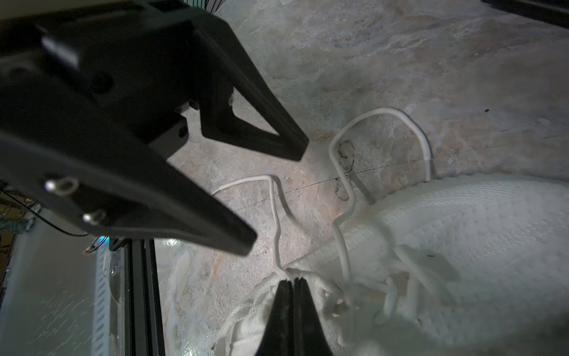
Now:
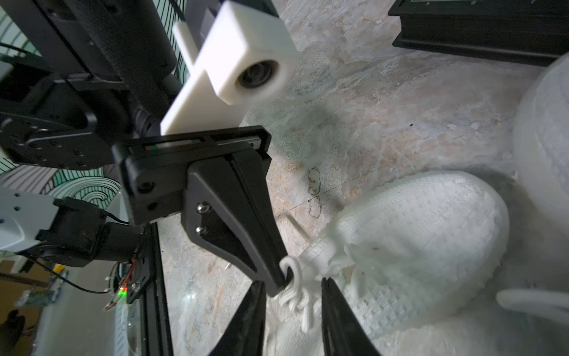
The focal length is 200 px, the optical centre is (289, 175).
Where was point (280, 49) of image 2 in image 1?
moved
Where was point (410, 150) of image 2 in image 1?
[481, 141]
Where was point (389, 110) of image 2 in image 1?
[458, 86]
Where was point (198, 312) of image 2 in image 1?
[191, 275]
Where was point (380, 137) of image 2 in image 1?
[440, 118]
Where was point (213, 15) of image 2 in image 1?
out of view
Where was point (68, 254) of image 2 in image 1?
moved
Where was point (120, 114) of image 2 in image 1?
moved
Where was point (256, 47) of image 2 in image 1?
moved
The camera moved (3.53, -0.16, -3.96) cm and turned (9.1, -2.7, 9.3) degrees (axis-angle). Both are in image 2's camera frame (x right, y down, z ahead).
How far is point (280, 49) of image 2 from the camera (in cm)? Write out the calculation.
In image 1: it moved, so can't triangulate
Depth ~ 7.8 cm
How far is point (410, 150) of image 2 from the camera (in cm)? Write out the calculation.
In image 1: (481, 141)
Lens distortion: small
Without the rotation = (481, 141) rotated by (-9.1, 2.7, -9.3) degrees = (489, 140)
Disparity in x = 489 - 410 = 79 px
Pixels from centre = 489 - 289 = 200 px
Depth = (focal length * move right - pixels from centre * move ahead) / disparity = (200 * 3.53 - 200 * (-3.96)) / 79 = (706 - (-792)) / 79 = 1498 / 79 = 19.0 cm
